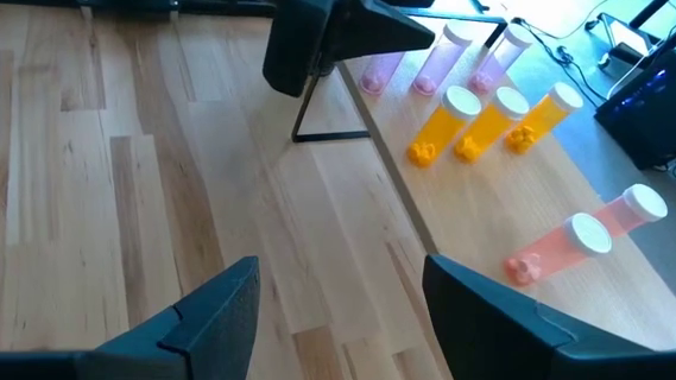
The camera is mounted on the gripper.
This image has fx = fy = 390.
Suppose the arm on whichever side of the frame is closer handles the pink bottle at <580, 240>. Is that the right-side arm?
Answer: yes
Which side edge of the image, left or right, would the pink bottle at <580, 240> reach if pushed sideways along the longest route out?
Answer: left
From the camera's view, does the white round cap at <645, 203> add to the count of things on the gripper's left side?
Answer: no
